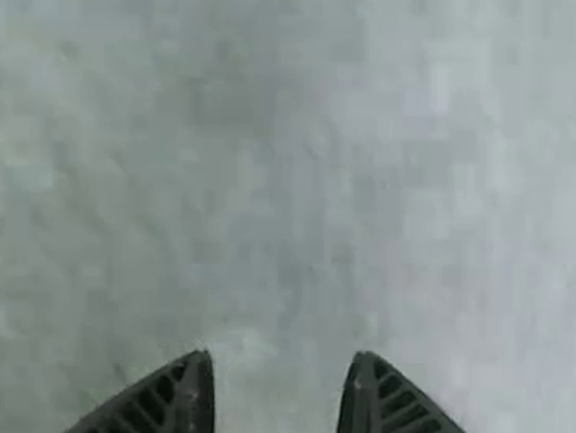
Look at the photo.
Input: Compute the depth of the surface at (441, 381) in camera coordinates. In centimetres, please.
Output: around 17.2 cm
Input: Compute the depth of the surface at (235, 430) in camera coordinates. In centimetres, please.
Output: around 15.1 cm
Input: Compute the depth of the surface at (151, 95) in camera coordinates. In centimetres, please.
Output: around 15.3 cm
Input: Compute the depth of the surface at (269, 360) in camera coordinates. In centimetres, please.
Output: around 15.6 cm
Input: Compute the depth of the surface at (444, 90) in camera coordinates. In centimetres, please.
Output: around 18.1 cm
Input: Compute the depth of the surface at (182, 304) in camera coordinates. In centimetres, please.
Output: around 15.0 cm
